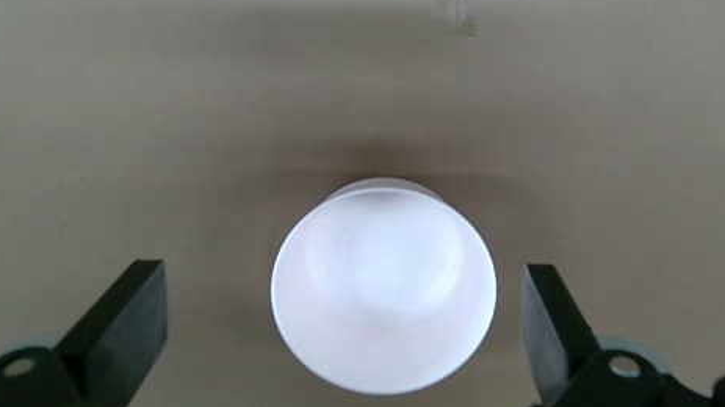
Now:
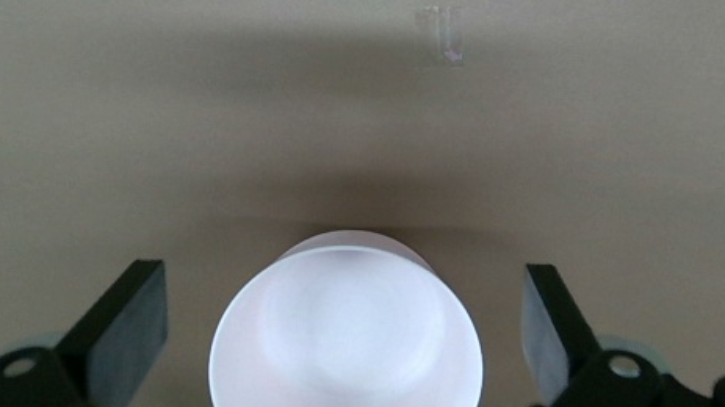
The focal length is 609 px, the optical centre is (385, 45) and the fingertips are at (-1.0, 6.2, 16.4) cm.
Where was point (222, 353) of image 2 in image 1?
[280, 283]
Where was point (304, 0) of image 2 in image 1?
out of view
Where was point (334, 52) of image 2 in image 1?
[364, 27]
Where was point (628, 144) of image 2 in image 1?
[625, 102]
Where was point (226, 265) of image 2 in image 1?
[276, 209]
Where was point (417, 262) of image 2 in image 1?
[440, 202]
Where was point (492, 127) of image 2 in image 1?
[503, 89]
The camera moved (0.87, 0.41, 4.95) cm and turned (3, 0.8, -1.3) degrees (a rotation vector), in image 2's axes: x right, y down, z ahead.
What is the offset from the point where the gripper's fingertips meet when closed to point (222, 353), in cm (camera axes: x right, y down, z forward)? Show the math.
Same point in image 1: (280, 283)
Lens distortion: small
With the camera's turn undone = (280, 283) rotated by (-3, -0.8, 1.3) degrees = (263, 319)
Parallax in x = 263 - 222 = 41 px
Pixels from centre = 263 - 385 = -122 px
Depth = (focal length · move right - pixels from centre · move ahead) / parallax = (609 · 0.87 - (-122) · 4.95) / 41 = (529.83 - (-603.9)) / 41 = 1133.73 / 41 = 27.7 cm
Right of the camera ≈ -7.5 cm
Down from the camera ≈ 14.2 cm
Offset = (right, down, depth) - fingertips = (-7.5, 14.2, 27.7) - (-1.0, 6.2, 16.4) = (-6.5, 8.0, 11.3) cm
Is that point where the fingertips would close? no
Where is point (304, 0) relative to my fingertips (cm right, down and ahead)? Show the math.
Same point in image 1: out of view, so can't triangulate
Depth by eye ≈ 29.1 cm
Right of the camera = (x - centre x) · depth / focal length = (304 - 385) · 29.1 / 609 = -3.9 cm
Down from the camera = (y - centre y) · depth / focal length = (0 - 45) · 29.1 / 609 = -2.2 cm
Offset = (right, down, depth) - fingertips = (-3.9, -2.2, 29.1) - (-1.0, 6.2, 16.4) = (-2.9, -8.4, 12.7) cm
Is that point where the fingertips would close? no
